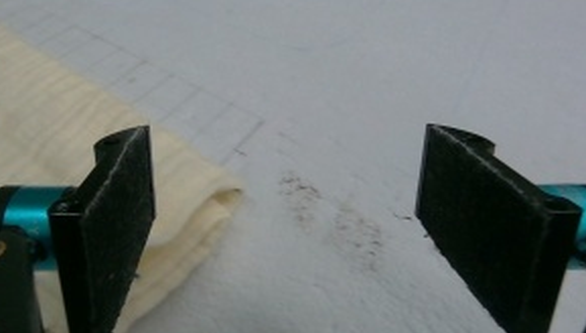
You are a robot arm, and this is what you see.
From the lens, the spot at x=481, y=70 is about 10.3 inches away.
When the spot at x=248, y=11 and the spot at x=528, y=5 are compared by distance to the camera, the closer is the spot at x=248, y=11.
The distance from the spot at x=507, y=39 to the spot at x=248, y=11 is 6.5 inches.
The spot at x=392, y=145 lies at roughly 8.4 inches from the camera.
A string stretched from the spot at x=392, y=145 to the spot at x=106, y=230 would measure 6.4 inches.
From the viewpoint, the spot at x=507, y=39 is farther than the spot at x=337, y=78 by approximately 1.8 inches.
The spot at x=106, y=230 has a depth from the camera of 2.9 inches.
